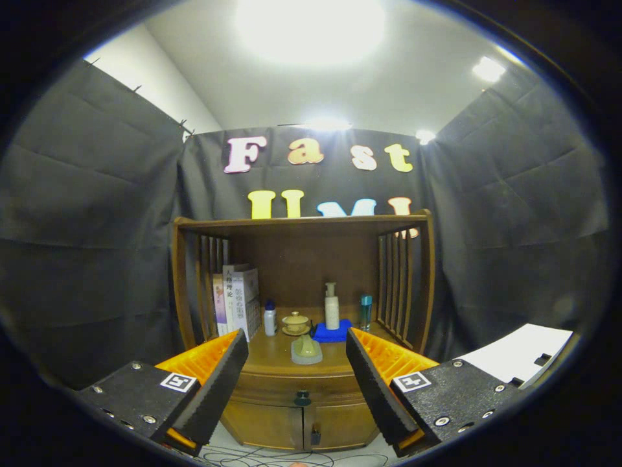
How far do you reckon the pale dish at (x=306, y=351) is from the drawer at (x=297, y=388)?

About 11 centimetres

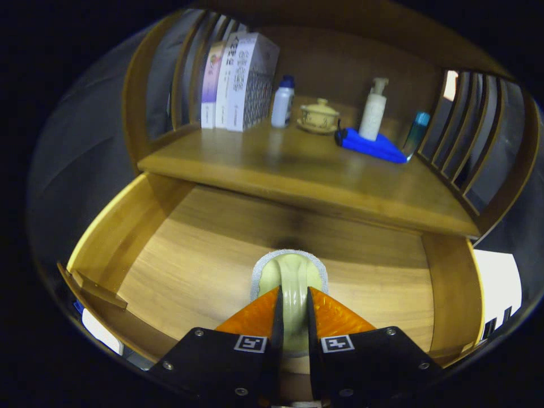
How far do you reckon the spot at (x=143, y=183) is from the wooden countertop at (x=289, y=170)?

About 21 centimetres

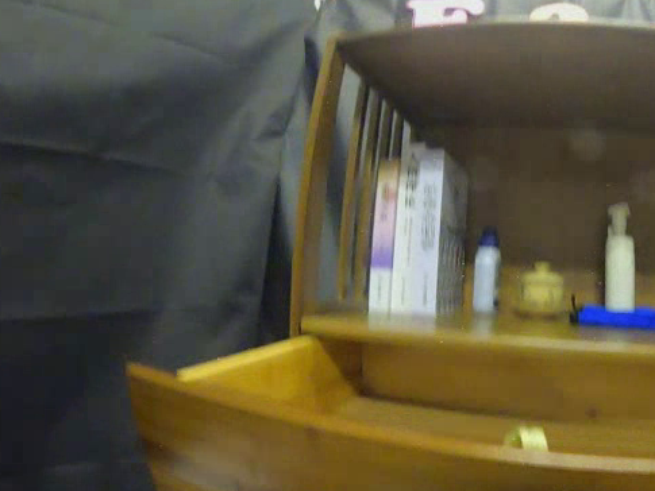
How far do you reckon the small white bottle at (x=486, y=271) is from the little tan jar at (x=542, y=290)?

About 8 centimetres

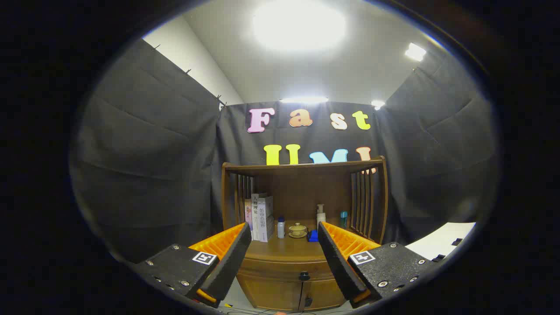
How far do you reckon the countertop at (x=284, y=248) is from the small lidded cup at (x=298, y=230)?

About 13 centimetres

